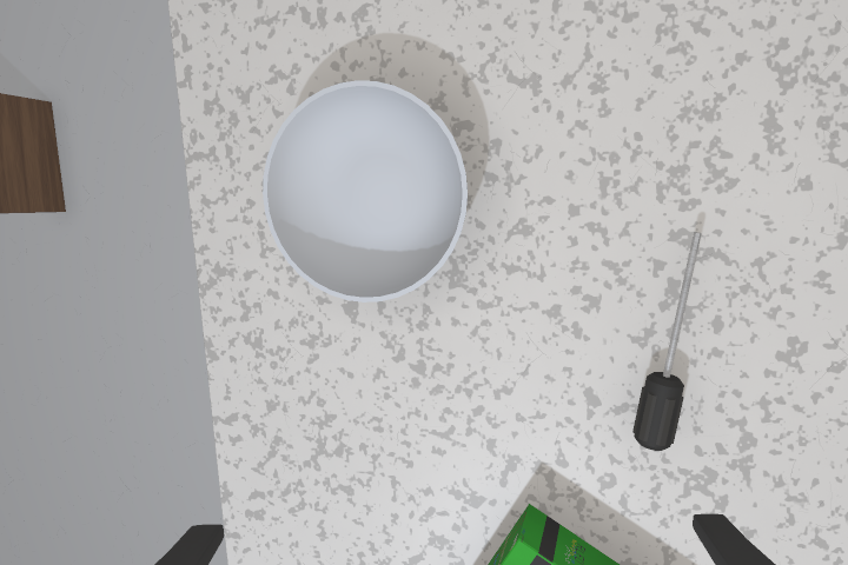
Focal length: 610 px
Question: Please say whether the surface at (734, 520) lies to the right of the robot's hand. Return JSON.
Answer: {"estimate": true}

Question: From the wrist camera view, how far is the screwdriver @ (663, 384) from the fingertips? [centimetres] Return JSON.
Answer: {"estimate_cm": 24.6}

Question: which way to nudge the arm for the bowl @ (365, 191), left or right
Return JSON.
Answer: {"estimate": "left"}

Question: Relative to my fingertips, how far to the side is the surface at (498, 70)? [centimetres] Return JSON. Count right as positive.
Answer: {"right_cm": 2.6}

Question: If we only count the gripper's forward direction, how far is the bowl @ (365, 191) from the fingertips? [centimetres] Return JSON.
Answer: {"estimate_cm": 28.2}

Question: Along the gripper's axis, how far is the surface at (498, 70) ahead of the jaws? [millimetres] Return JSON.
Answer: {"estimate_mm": 269}

